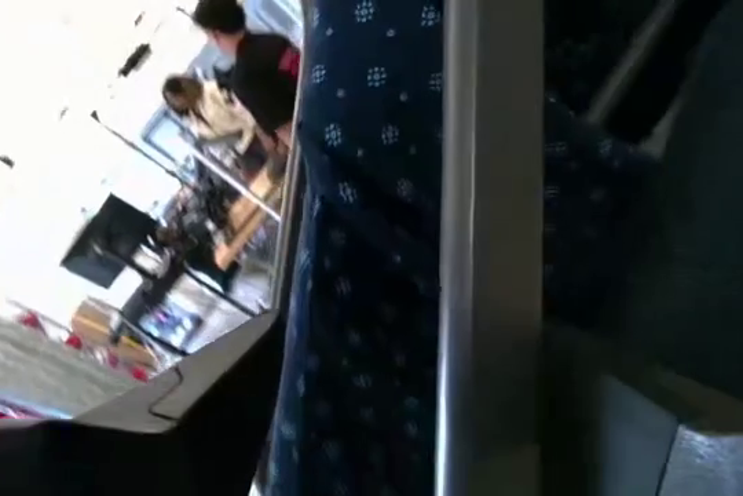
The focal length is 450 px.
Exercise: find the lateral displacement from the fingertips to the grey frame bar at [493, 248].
right: 1.6 cm
